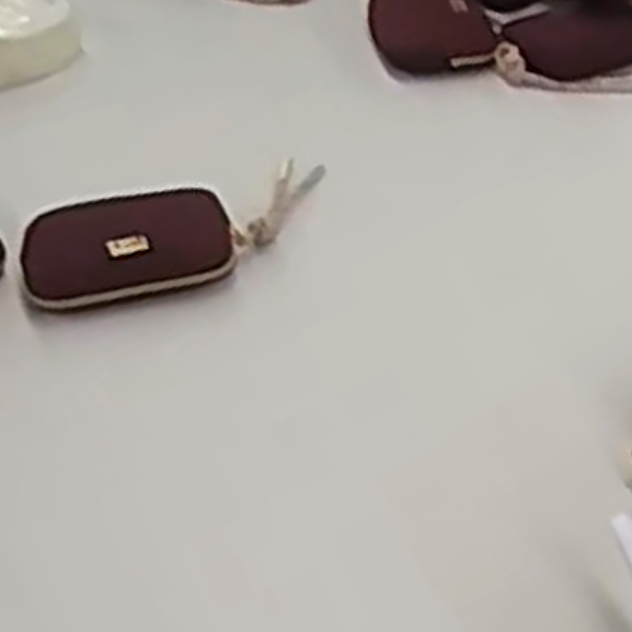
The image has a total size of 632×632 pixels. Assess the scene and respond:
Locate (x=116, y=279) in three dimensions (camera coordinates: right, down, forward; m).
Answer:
(-0.111, -0.021, 0.754)

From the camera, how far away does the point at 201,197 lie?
792 millimetres

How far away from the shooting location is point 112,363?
0.73 meters

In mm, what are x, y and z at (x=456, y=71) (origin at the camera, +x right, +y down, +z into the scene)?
(102, -178, 950)

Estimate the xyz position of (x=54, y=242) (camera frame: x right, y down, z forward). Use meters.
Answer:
(-0.149, -0.043, 0.774)

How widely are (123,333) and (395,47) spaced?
350 millimetres

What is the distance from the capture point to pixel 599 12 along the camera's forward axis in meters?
1.00

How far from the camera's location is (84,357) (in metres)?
0.73

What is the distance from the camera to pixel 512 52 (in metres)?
0.95

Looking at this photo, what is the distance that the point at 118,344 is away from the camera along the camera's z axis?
2.423ft

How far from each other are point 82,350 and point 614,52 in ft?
1.51

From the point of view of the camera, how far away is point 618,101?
3.055ft

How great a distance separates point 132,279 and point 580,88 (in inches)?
14.70

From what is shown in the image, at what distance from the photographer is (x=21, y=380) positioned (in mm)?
731

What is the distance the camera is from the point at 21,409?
71.6 centimetres
